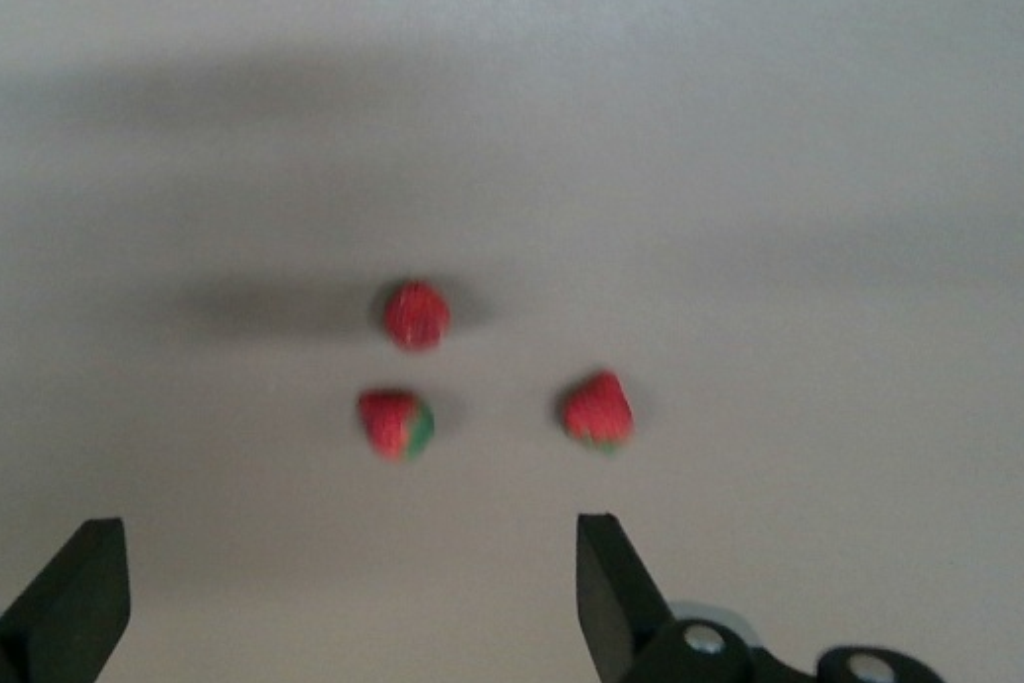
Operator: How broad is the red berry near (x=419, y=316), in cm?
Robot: About 2.9 centimetres.
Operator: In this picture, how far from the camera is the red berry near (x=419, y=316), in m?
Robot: It's roughly 0.342 metres from the lens.
